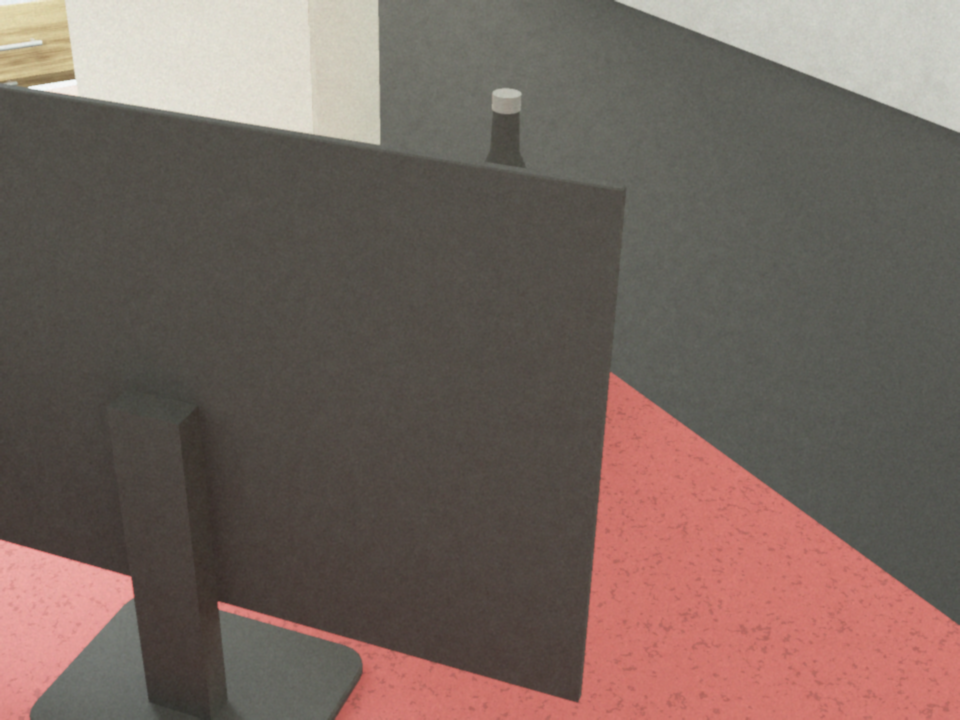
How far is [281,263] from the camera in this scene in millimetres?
797

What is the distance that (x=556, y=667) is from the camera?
2.876 feet

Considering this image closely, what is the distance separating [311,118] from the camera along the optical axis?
1.050 m

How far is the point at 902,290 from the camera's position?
11.094 feet

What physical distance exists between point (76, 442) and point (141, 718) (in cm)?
22.3

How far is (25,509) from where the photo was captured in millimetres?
991

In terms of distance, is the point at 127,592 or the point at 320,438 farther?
the point at 127,592

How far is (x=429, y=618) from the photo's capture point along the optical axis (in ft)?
2.941

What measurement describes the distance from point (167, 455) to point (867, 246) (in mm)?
3042

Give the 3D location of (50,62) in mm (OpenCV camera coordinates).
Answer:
(-894, -619, 2720)

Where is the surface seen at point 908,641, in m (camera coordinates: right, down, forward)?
(0.362, 0.238, 1.103)

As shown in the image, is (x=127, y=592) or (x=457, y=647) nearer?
(x=457, y=647)

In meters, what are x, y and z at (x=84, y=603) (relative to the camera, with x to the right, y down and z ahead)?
(-0.338, 0.208, 1.118)

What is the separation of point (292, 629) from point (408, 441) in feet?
1.112

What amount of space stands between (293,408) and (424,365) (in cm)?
10.6

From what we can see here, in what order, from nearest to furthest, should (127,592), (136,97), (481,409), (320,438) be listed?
(481,409) < (320,438) < (136,97) < (127,592)

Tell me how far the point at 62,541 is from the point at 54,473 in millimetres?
64

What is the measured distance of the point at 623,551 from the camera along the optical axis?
1.197 m

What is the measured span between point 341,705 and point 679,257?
103.93 inches

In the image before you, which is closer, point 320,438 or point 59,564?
point 320,438

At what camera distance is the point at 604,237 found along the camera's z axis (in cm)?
71.2

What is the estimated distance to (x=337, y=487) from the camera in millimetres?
868

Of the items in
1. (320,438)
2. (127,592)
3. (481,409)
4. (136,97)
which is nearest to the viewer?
(481,409)
